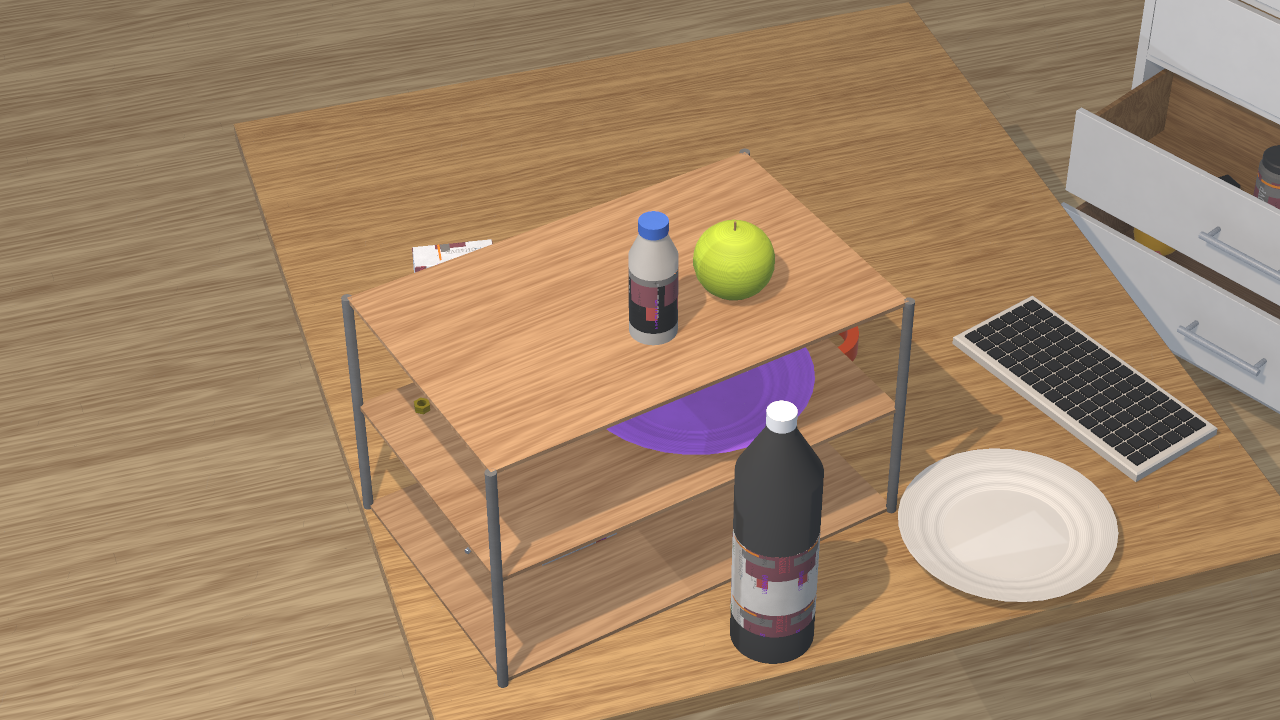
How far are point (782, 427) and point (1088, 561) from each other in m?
0.460

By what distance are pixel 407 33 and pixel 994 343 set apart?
2106 mm

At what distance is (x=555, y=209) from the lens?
311.7 cm

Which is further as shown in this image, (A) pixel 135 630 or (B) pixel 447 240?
(A) pixel 135 630

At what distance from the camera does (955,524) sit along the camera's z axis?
2.674 m

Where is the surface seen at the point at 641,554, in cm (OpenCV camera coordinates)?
(0.2, 21.0, 263.8)

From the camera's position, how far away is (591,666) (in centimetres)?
252.2

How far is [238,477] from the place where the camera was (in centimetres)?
376.3

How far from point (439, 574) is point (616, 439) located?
246 millimetres

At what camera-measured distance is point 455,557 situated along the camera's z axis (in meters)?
2.636

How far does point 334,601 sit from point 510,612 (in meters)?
1.039

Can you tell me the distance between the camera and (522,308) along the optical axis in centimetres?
249.7

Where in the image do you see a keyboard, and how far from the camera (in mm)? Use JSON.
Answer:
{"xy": [1085, 388], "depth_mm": 2825}

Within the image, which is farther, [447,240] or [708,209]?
[447,240]

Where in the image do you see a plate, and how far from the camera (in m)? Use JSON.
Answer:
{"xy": [1008, 525], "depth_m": 2.672}

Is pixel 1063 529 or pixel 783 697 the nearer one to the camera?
pixel 1063 529

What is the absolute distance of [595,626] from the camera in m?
2.558

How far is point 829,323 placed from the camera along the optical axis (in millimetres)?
2477

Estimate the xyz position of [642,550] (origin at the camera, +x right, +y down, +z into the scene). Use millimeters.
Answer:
(3, 206, 2643)
